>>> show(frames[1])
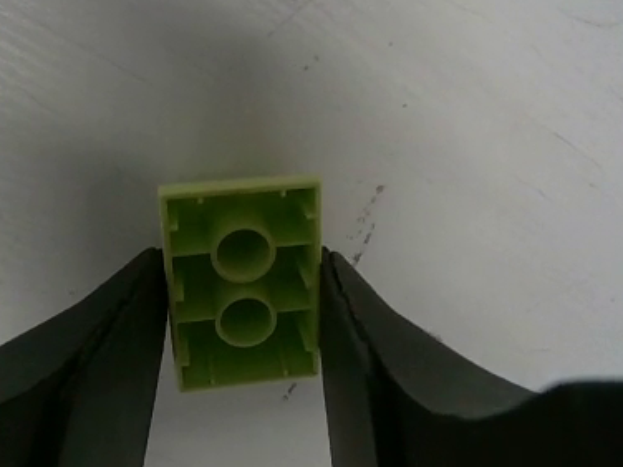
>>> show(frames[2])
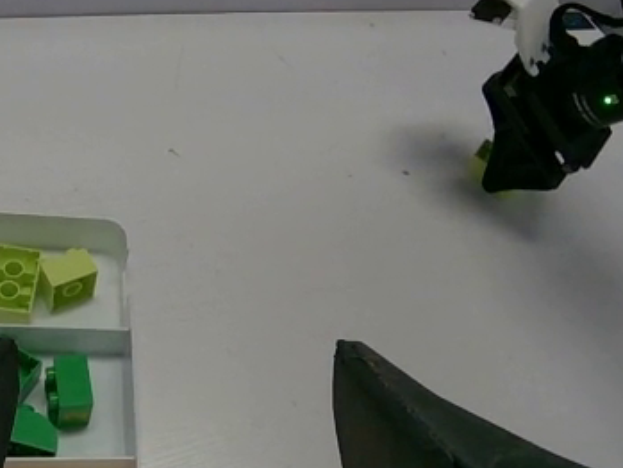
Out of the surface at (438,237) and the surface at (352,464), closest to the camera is the surface at (352,464).
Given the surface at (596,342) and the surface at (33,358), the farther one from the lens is the surface at (596,342).
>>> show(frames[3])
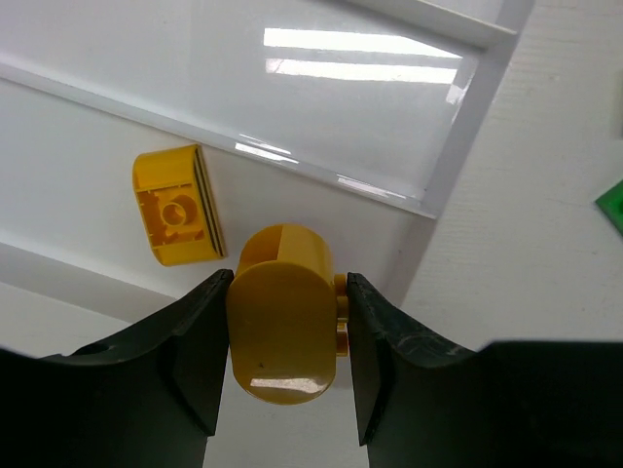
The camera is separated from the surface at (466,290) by 22.0 centimeters.
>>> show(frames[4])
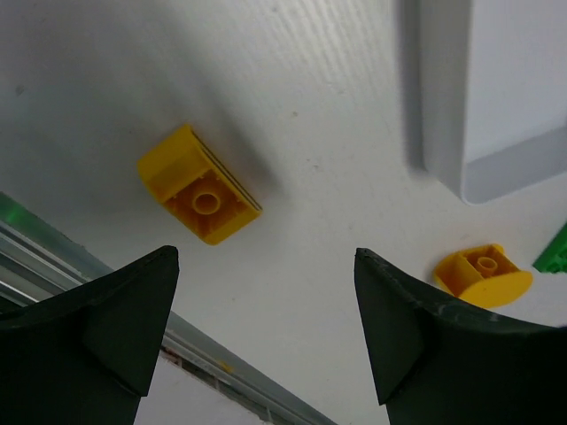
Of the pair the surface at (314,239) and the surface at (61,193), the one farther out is the surface at (314,239).
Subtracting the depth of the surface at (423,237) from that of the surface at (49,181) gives -8.4 centimeters.
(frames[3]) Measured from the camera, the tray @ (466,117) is 19.0 centimeters away.
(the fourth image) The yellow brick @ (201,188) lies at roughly 17.4 centimeters from the camera.
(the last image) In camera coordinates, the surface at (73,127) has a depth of 15.7 centimeters.
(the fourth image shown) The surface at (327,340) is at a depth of 30.4 centimeters.
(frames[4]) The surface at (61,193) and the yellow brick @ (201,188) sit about 7.1 centimeters from each other.
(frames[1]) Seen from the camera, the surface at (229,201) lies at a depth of 13.0 centimeters.
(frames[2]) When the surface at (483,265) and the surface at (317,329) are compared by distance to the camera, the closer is the surface at (317,329).
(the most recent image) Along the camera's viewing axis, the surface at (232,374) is 30.7 centimeters out.
